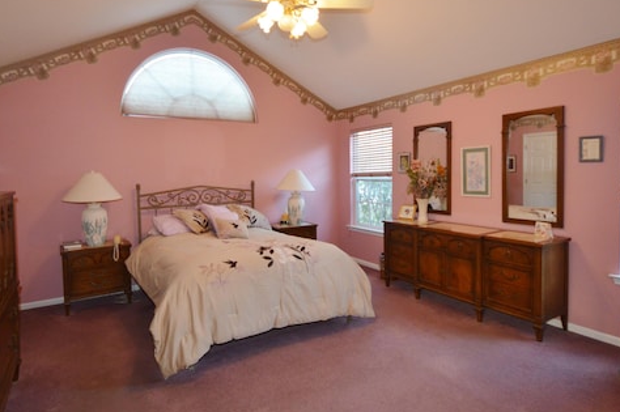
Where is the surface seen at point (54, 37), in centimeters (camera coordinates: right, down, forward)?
(-254, -168, 374)

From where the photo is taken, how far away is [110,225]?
453cm

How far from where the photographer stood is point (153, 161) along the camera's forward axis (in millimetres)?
4776

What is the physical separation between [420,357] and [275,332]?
123 centimetres

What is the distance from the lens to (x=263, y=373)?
2840 millimetres

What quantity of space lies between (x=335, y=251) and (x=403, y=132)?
2.27 m

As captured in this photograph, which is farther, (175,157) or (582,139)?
(175,157)

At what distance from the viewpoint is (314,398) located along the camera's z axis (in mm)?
2544

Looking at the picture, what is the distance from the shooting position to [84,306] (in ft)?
13.9

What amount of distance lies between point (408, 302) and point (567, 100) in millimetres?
2424

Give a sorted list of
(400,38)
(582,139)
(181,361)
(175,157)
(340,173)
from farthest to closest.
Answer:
(340,173) > (175,157) > (400,38) > (582,139) > (181,361)

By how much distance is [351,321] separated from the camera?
3778 mm

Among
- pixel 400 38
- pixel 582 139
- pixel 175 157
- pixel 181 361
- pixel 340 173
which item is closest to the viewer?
pixel 181 361

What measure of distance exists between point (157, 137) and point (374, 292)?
3226mm

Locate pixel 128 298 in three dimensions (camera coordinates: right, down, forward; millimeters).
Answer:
(-2028, 1035, 4325)

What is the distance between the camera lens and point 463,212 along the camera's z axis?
452cm

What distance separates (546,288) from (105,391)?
11.4ft

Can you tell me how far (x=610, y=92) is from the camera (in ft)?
10.8

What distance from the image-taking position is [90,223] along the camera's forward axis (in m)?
4.05

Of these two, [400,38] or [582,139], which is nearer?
[582,139]

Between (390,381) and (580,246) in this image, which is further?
(580,246)

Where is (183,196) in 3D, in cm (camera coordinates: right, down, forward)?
(-164, -12, 500)

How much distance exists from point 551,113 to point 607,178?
729mm
